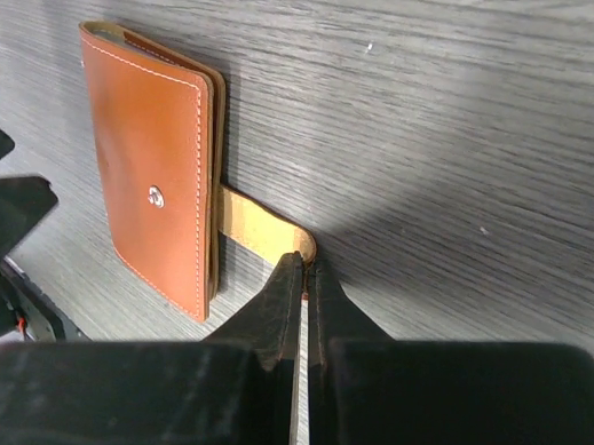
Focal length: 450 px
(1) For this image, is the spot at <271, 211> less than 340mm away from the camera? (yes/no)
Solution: yes
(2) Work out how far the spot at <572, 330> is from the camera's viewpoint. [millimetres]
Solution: 102
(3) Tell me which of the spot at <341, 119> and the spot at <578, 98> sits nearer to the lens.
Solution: spot at <578, 98>
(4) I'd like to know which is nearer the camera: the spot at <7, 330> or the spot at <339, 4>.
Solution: spot at <339, 4>
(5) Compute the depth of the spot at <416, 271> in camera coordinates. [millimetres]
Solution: 126
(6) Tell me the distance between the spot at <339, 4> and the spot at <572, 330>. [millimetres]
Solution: 97
